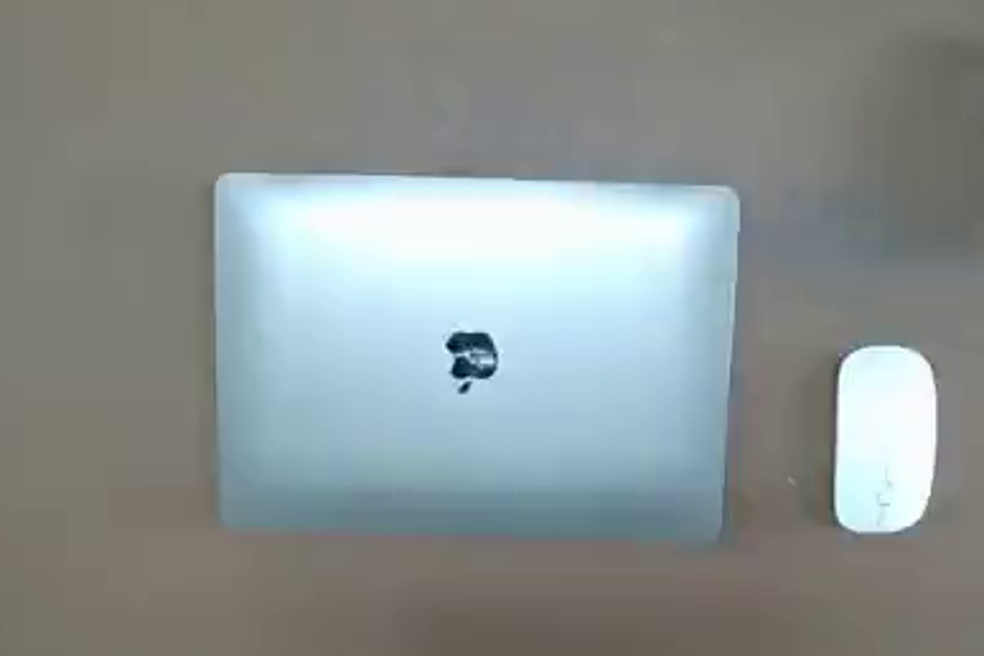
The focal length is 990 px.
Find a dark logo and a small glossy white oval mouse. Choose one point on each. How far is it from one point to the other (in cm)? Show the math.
Dark logo: pixel (474, 359), depth: about 58.0 cm
Small glossy white oval mouse: pixel (881, 436), depth: about 58.0 cm
Difference in the image plane: about 24.4 cm
Depth difference = 58.0 - 58.0 = 0.0 cm
Distance = sqrt(difference in the image plane^2 + depth difference^2) = sqrt(24.4^2 + 0.0^2) = 24.4 cm
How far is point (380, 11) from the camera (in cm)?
56.0
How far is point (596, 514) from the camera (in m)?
0.593
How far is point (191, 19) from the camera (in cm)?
56.2
